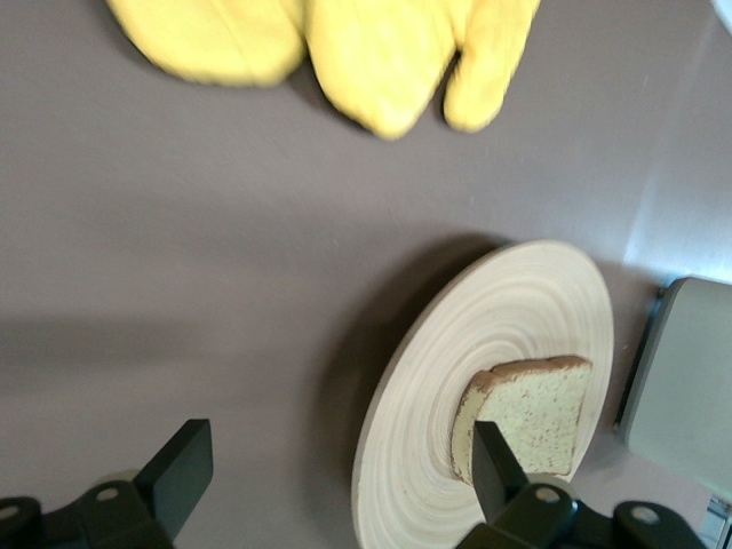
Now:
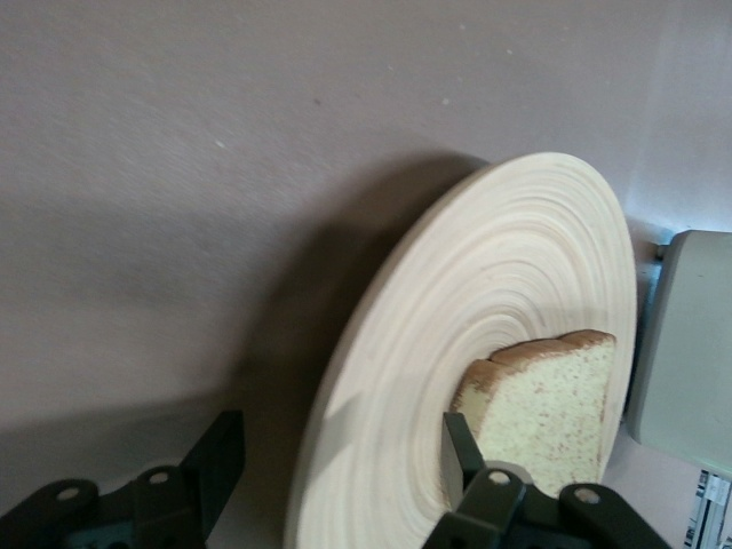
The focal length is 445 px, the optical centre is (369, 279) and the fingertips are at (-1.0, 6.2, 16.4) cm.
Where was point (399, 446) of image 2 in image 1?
[423, 420]
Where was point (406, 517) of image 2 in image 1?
[424, 467]
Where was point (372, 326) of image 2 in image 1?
[411, 348]
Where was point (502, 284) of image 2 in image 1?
[504, 320]
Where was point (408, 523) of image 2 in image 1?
[425, 472]
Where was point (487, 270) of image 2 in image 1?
[492, 312]
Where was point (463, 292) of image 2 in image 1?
[473, 326]
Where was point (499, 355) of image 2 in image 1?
[498, 368]
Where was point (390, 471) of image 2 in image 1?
[416, 436]
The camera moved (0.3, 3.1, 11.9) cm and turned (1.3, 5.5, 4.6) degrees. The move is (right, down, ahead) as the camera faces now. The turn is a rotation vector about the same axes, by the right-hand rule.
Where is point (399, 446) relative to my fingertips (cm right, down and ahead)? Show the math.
In image 1: (423, 420)
Lens distortion: small
Without the rotation = (423, 420) rotated by (-1.3, -5.5, -4.6) degrees = (392, 427)
Disparity in y = 427 − 446 = -19 px
Pixels from centre = 427 − 279 = 148 px
Depth = (focal length × move down − pixels from centre × move ahead) / disparity = (445 × 3.1 − 148 × 11.9) / (-19) = (1379.5 − 1761.2) / (-19) = -381.7 / (-19) = 20.1 cm
Right of the camera = (x − centre x) × depth / focal length = (399 − 369) × 20.1 / 445 = 1.4 cm
Down from the camera = (y − centre y) × depth / focal length = (446 − 279) × 20.1 / 445 = 7.5 cm
Offset = (right, down, depth) − fingertips = (1.4, 7.5, 20.1) − (-1.0, 6.2, 16.4) = (2.4, 1.3, 3.7) cm
Between the fingers? no
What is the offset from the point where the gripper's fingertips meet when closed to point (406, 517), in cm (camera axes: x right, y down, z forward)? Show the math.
In image 1: (424, 467)
Lens distortion: small
Without the rotation = (424, 467) rotated by (-1.3, -5.5, -4.6) degrees = (397, 474)
Disparity in y = 474 − 517 = -43 px
Pixels from centre = 474 − 279 = 195 px
Depth = (focal length × move down − pixels from centre × move ahead) / disparity = (445 × 3.1 − 195 × 11.9) / (-43) = (1379.5 − 2320.5) / (-43) = -941 / (-43) = 21.9 cm
Right of the camera = (x − centre x) × depth / focal length = (406 − 369) × 21.9 / 445 = 1.8 cm
Down from the camera = (y − centre y) × depth / focal length = (517 − 279) × 21.9 / 445 = 11.7 cm
Offset = (right, down, depth) − fingertips = (1.8, 11.7, 21.9) − (-1.0, 6.2, 16.4) = (2.8, 5.5, 5.5) cm
Between the fingers? no
